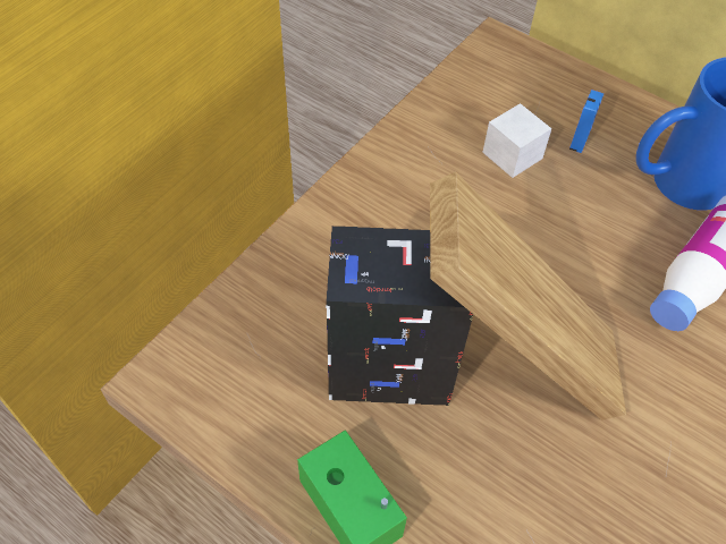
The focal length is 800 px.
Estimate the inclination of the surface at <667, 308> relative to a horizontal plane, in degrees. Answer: 89
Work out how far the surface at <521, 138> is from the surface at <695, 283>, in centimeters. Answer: 18.5
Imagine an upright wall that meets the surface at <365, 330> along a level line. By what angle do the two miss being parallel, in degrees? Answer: 0
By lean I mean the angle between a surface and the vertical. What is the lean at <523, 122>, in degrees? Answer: 90
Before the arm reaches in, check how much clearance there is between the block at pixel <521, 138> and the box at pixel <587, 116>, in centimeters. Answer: 2.8
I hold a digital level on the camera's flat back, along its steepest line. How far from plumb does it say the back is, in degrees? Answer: 56
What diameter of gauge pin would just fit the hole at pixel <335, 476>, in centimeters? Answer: 1.1
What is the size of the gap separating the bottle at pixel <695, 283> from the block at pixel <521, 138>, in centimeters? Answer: 14.4
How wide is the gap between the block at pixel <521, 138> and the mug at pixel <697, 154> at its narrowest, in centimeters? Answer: 7.3
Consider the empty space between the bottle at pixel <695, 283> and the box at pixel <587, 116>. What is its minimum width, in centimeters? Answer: 12.1
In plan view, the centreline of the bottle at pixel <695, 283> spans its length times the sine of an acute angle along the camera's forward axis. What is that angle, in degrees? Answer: 50
